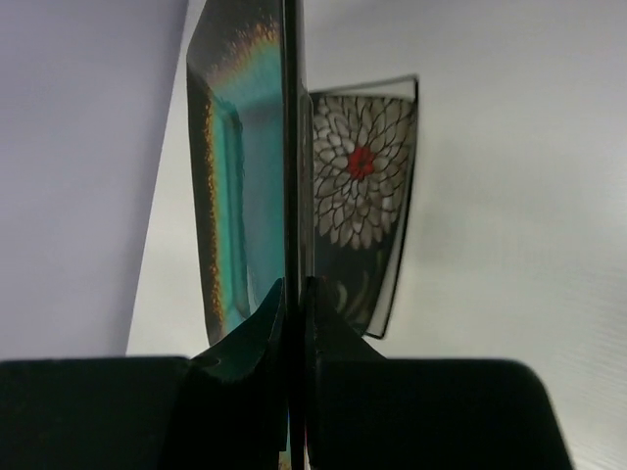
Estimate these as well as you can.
Is the spot at column 491, row 173 at a shallower depth than the spot at column 185, row 105? Return a boolean.
Answer:
True
